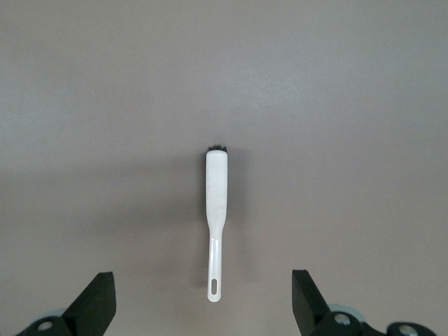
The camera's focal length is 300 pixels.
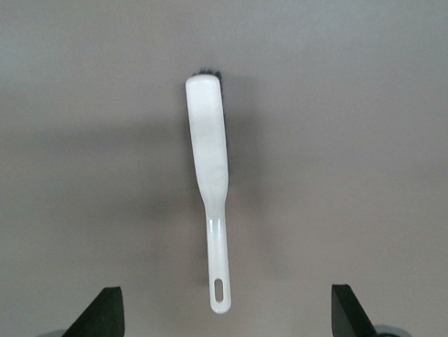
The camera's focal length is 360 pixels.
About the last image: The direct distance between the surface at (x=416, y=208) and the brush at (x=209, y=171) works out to 28 cm.
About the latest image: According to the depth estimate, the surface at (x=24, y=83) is 44 cm from the camera.
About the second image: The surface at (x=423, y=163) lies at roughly 43 cm from the camera.
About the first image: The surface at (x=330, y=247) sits 62 cm from the camera.
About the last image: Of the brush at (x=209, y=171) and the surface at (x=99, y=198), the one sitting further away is the surface at (x=99, y=198).
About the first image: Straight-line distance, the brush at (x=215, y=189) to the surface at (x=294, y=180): 16 cm.
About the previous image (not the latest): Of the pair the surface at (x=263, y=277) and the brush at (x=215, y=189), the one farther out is the surface at (x=263, y=277).
